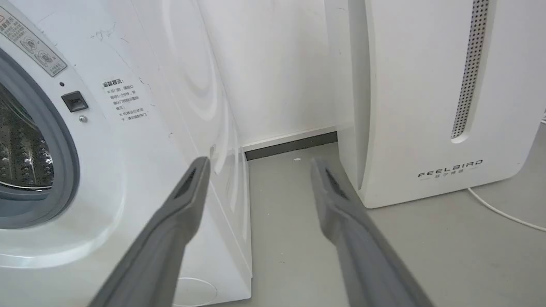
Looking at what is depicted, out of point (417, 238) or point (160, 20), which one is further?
point (417, 238)

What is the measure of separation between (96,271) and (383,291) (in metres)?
0.522

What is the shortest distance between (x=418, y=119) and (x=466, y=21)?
0.173m

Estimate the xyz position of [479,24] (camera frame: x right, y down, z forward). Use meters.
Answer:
(0.323, -0.203, 0.402)

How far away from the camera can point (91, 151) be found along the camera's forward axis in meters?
0.314

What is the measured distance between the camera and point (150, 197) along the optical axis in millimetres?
339

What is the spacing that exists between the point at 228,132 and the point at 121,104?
1.358ft

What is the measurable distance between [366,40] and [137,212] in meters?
0.463

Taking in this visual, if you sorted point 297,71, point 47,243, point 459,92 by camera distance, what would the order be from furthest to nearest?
point 297,71 → point 459,92 → point 47,243

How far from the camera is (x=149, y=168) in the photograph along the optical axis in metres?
0.312

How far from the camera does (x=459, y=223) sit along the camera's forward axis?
59.1 cm

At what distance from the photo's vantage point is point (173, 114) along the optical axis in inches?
12.03

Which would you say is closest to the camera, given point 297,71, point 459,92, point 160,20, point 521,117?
point 160,20

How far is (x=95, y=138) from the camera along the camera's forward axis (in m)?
0.304

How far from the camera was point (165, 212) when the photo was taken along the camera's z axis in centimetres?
7.9

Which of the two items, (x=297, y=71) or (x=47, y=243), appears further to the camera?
(x=297, y=71)

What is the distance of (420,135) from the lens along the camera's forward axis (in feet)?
1.710

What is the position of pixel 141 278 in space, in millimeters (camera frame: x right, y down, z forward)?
(-32, 31, 59)

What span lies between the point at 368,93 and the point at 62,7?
476mm

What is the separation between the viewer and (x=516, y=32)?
41.4 centimetres

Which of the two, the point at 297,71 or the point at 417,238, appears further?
the point at 297,71

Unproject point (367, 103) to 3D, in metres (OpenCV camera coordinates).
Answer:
(0.188, -0.099, 0.516)

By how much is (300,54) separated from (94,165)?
627 millimetres
